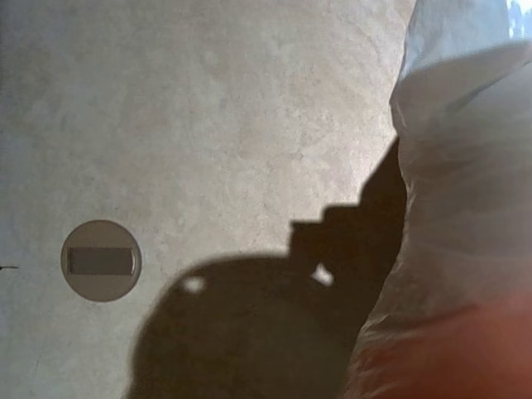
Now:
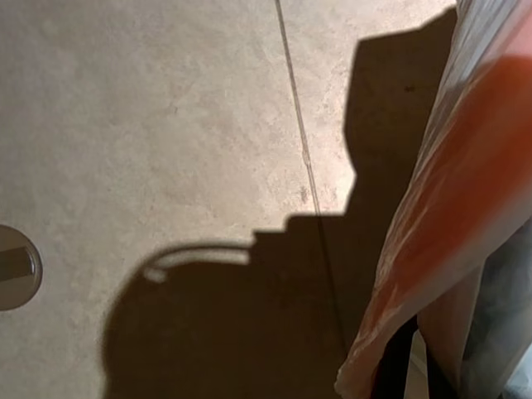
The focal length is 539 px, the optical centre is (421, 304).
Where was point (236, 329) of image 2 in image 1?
[302, 373]
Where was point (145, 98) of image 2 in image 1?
[276, 139]
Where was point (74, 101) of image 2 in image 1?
[212, 128]
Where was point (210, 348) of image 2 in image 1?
[273, 384]
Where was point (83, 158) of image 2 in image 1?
[205, 180]
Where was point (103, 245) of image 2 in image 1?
[201, 264]
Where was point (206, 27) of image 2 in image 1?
[350, 89]
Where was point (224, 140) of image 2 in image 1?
[338, 195]
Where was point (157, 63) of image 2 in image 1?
[296, 111]
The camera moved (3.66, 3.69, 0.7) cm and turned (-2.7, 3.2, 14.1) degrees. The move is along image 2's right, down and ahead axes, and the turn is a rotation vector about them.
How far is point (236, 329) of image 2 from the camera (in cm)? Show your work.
Match in image 1: (302, 373)
Lens distortion: small
Corrected for the turn = (302, 373) rotated by (2.7, -3.2, -14.1) degrees = (289, 379)
Shift in x = 289 − 236 = 53 px
Pixels from centre = 289 − 421 = -132 px
Depth = (focal length × move right − pixels from centre × move ahead) / shift = (539 × 3.66 − (-132) × 0.7) / 53 = (1972.74 − (-92.4)) / 53 = 2065.14 / 53 = 39.0 cm
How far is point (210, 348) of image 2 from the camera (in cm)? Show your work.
Match in image 1: (273, 384)
Lens distortion: small
Corrected for the turn = (273, 384) rotated by (2.7, -3.2, -14.1) degrees = (263, 397)
Shift in x = 263 − 210 = 53 px
Pixels from centre = 263 − 421 = -158 px
Depth = (focal length × move right − pixels from centre × move ahead) / shift = (539 × 3.66 − (-158) × 0.7) / 53 = (1972.74 − (-110.6)) / 53 = 2083.34 / 53 = 39.3 cm
